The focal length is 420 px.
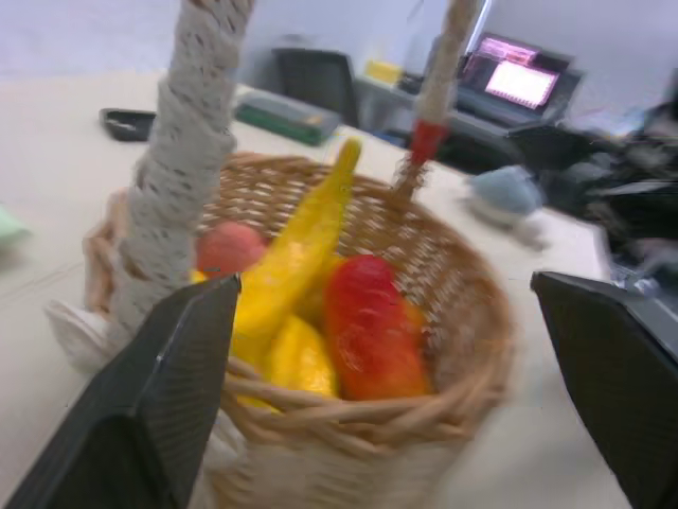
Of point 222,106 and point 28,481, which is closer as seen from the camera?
point 28,481

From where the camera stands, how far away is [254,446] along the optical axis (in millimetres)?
122

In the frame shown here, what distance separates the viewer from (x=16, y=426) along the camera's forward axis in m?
0.193

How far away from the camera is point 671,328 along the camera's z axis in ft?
0.210

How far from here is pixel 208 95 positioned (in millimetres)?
96

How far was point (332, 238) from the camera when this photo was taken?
0.249 metres

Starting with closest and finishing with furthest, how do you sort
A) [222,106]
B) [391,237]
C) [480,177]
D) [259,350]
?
1. [222,106]
2. [259,350]
3. [391,237]
4. [480,177]

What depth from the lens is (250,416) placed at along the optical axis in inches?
4.61

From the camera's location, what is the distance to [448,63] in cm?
21.5

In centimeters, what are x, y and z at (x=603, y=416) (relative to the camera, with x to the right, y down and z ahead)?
(4.7, 2.8, 7.3)

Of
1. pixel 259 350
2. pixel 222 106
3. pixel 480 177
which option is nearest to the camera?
pixel 222 106

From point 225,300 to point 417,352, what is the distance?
0.513ft

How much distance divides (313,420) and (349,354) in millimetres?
96

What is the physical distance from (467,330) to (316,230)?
0.101 meters

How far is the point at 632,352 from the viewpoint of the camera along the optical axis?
0.066m

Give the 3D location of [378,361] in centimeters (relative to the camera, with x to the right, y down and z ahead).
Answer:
(2.0, 5.2, 20.6)

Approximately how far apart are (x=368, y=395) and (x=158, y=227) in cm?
13.6

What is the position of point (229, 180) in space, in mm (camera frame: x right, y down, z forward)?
(-66, -46, 254)

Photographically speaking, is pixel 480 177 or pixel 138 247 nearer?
pixel 138 247

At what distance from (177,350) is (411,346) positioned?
171 millimetres

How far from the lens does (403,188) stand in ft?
0.886

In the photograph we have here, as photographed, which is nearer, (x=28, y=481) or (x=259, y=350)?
(x=28, y=481)

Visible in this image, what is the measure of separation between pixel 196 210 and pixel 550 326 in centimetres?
9.0
